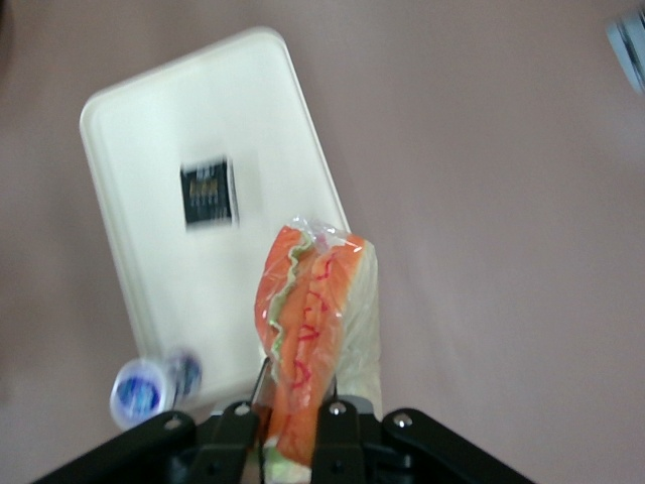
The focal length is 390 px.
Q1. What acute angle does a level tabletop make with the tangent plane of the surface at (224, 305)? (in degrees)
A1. roughly 0°

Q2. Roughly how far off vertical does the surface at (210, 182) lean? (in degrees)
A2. roughly 84°

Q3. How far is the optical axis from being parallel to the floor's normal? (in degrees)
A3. roughly 8°

